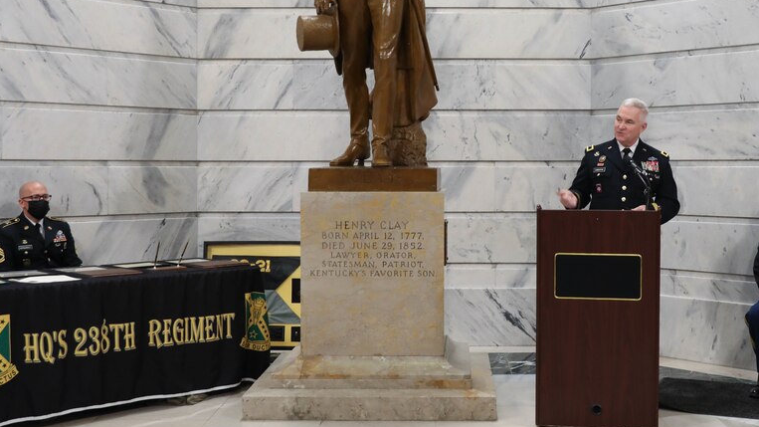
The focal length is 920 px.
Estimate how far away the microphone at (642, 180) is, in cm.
614.8
